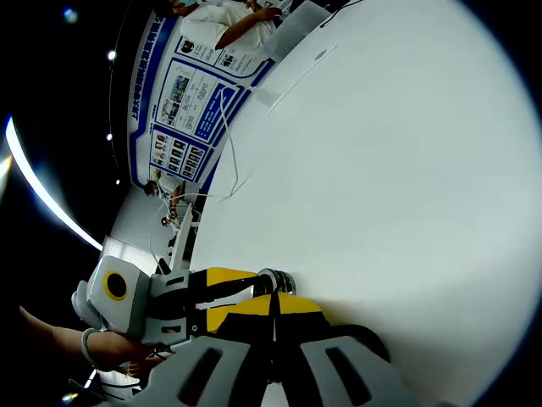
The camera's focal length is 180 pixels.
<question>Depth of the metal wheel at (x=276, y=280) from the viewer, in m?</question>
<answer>It's about 0.132 m away.</answer>
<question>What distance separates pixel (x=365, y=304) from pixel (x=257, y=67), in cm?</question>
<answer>The distance is about 231.7 cm.</answer>
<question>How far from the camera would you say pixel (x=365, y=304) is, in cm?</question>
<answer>It's 8.2 cm away.</answer>
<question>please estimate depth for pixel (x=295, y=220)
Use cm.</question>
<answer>Estimated at 16.8 cm.</answer>
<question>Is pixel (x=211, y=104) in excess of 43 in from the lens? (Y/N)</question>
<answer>Y</answer>
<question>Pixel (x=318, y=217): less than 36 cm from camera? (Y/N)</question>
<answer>Y</answer>
